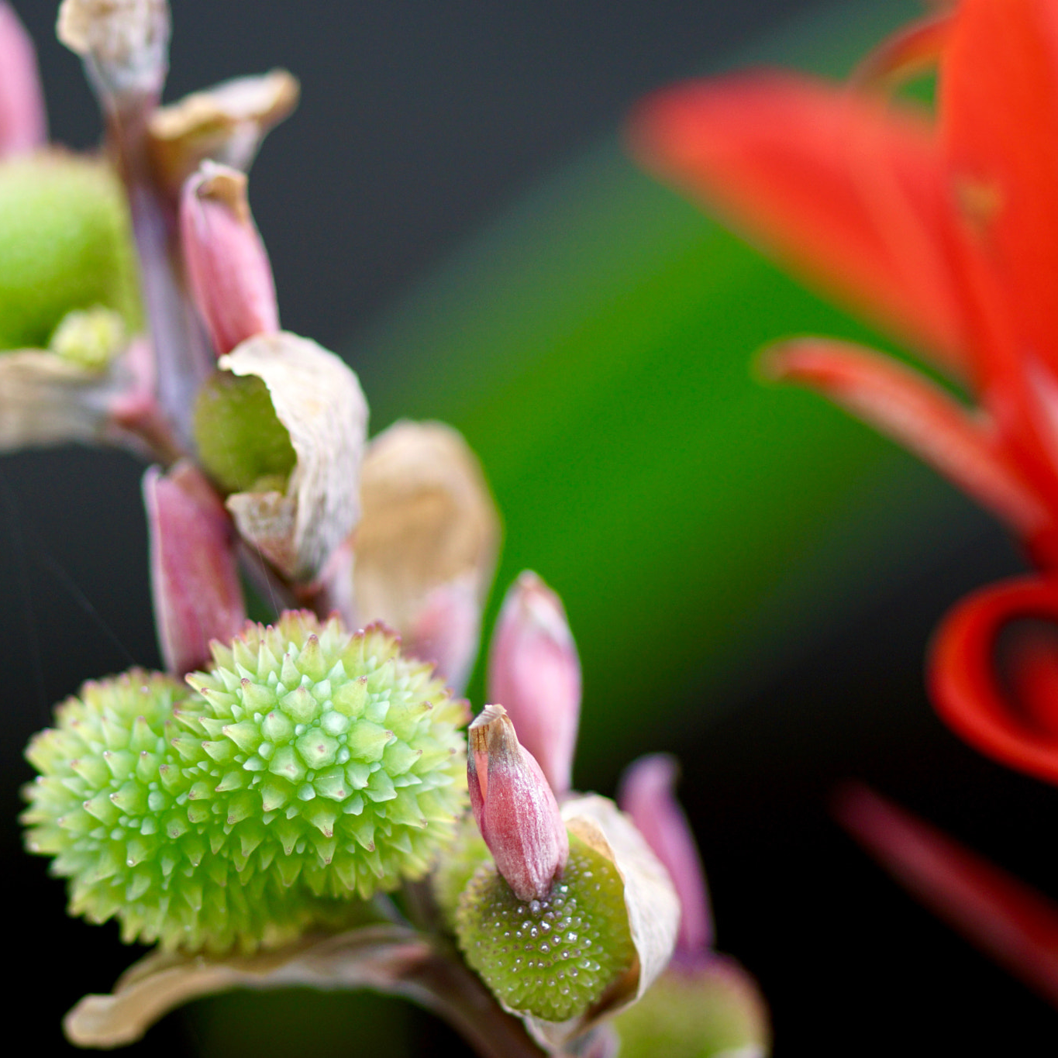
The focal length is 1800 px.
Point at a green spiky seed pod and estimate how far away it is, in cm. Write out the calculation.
Location: (148, 828)
Edges: (59, 708), (253, 949)
Apparent size = √((253 − 59)² + (949 − 708)²) = 309 px
True size ≈ 1.7 cm
Distance from the camera = focal length × true size ÷ apparent size = 1800 × 1.7 ÷ 309 = 9.9 cm
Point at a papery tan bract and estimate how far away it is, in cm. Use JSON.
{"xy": [8, 406], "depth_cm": 11.5}
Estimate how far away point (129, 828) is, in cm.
9.5
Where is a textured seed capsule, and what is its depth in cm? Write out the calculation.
Location: (251, 786)
Edges: (29, 842), (460, 732)
Apparent size = √((460 − 29)² + (842 − 732)²) = 445 px
True size ≈ 2.4 cm
Distance from the camera = focal length × true size ÷ apparent size = 1800 × 2.4 ÷ 445 = 9.7 cm
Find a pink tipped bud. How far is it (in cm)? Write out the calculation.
Location: (539, 676)
Edges: (521, 574), (559, 797)
Apparent size = √((559 − 521)² + (797 − 574)²) = 226 px
True size ≈ 1.4 cm
Distance from the camera = focal length × true size ÷ apparent size = 1800 × 1.4 ÷ 226 = 11.2 cm
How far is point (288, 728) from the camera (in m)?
0.093
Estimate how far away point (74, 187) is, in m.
0.118
